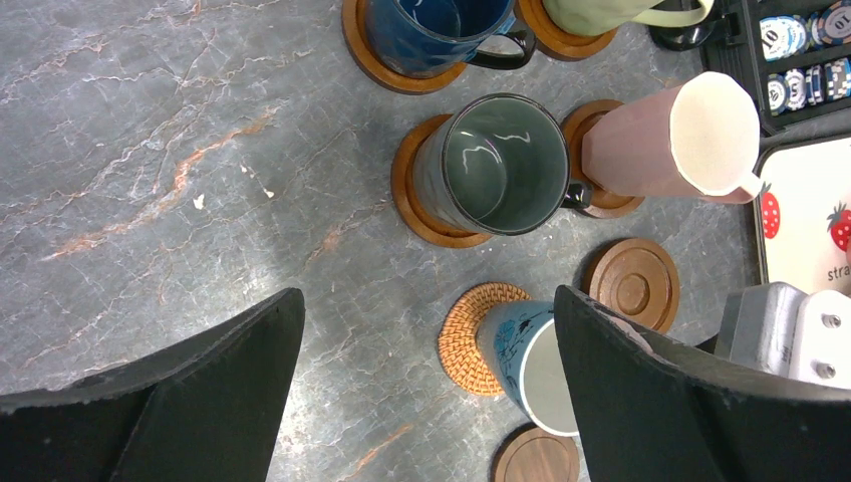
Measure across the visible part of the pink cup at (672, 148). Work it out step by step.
True span ~ 7.5 cm
Edge pixels: (670, 196), (676, 87)
Span in pixels = sqrt((676 - 670)**2 + (196 - 87)**2) = 109 px
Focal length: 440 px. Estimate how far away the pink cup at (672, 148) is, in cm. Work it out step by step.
Depth = focal length * true span / span in pixels = 440 * 7.5 / 109 = 30.3 cm
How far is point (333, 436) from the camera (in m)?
0.34
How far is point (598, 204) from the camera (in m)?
0.40
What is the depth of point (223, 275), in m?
0.31
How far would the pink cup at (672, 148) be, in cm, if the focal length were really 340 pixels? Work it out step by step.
Depth = focal length * true span / span in pixels = 340 * 7.5 / 109 = 23.4 cm
